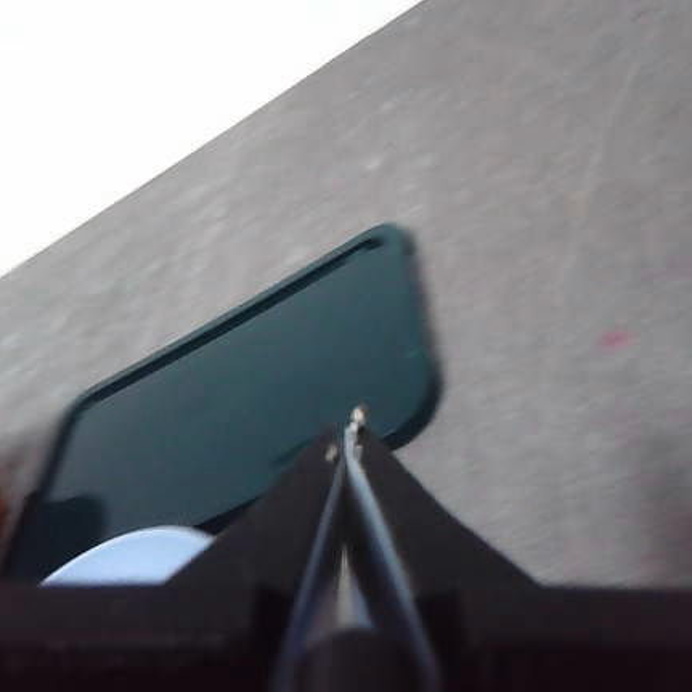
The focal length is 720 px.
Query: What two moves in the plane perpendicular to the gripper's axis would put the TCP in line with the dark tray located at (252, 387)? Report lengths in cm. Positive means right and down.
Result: (-4.8, 10.4)
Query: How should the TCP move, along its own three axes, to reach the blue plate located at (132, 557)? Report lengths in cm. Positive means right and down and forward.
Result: (-8.8, 13.4, 13.8)
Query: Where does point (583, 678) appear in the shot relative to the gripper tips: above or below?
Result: below
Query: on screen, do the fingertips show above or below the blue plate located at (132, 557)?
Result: above
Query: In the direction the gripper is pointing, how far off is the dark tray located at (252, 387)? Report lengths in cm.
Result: 23.1
